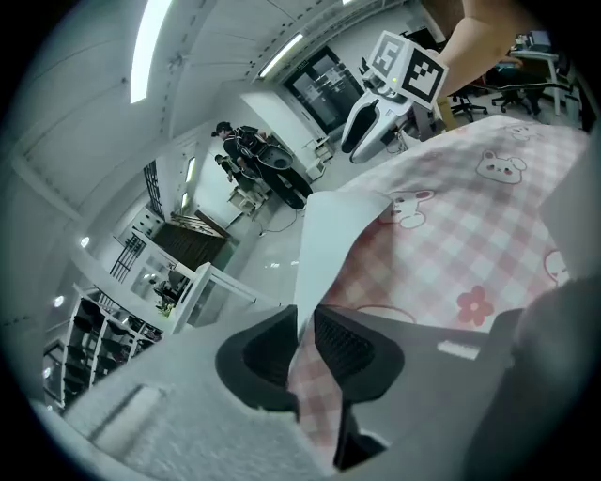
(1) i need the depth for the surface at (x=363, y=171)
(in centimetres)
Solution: 178.0
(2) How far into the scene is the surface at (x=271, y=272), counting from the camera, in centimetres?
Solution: 174.1
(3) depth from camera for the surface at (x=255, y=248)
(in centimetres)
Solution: 267.3
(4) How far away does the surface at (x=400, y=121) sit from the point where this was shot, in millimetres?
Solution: 143
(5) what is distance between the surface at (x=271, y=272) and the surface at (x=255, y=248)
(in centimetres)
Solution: 109.3
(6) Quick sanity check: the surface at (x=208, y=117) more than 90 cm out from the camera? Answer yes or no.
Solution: yes
